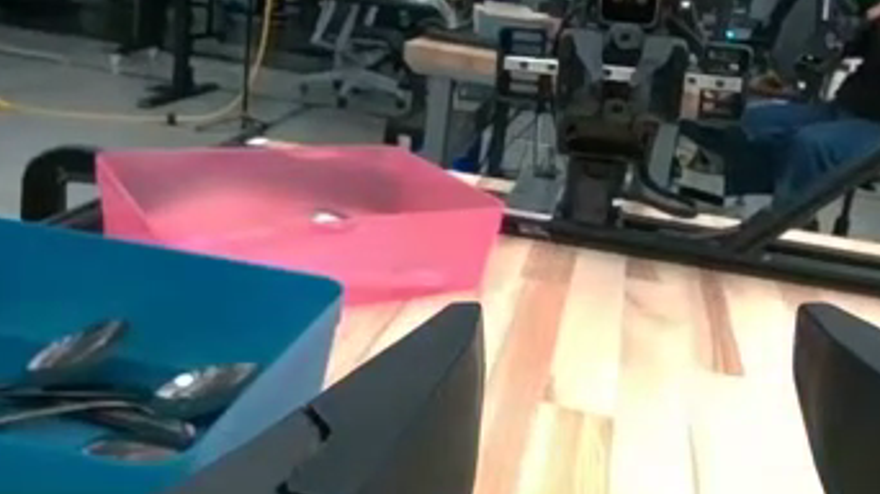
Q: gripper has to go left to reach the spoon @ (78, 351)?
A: yes
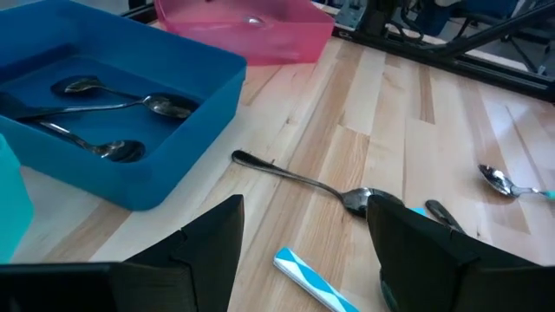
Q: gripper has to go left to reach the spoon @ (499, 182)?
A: no
